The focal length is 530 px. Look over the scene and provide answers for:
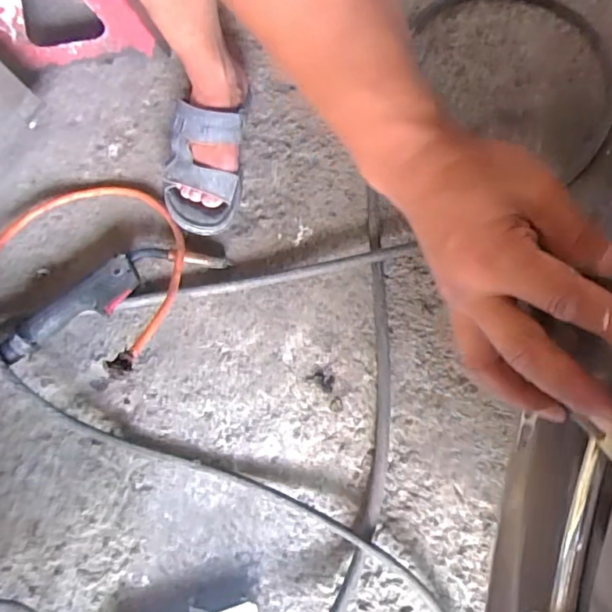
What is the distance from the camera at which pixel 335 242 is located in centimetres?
74.0

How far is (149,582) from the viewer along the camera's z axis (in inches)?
25.99

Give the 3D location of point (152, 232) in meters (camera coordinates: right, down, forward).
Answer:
(-0.213, -0.104, 0.751)

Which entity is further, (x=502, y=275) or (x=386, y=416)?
(x=386, y=416)

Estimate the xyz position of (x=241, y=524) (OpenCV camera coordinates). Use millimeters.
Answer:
(-75, 261, 667)

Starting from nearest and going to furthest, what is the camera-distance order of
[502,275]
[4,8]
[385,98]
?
[502,275], [385,98], [4,8]

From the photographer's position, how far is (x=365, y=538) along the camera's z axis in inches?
25.01

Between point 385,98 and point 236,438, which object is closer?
point 385,98

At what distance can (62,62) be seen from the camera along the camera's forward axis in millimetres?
797

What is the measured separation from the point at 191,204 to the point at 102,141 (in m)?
0.192

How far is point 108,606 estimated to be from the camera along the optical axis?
0.657 meters

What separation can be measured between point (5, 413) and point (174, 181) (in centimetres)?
36.4

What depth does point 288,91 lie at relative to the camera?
31.12 inches

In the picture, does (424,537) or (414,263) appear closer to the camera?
(424,537)

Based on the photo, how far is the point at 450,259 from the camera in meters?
0.244

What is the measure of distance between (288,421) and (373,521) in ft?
0.509

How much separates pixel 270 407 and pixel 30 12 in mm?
706

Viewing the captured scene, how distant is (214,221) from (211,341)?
16.1 centimetres

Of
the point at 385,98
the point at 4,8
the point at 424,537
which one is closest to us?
the point at 385,98

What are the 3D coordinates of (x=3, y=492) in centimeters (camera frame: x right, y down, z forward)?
(-36.3, 22.2, 68.5)

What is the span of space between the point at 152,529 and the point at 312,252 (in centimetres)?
39.7

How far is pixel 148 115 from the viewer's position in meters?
0.807

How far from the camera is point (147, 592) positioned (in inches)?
25.94
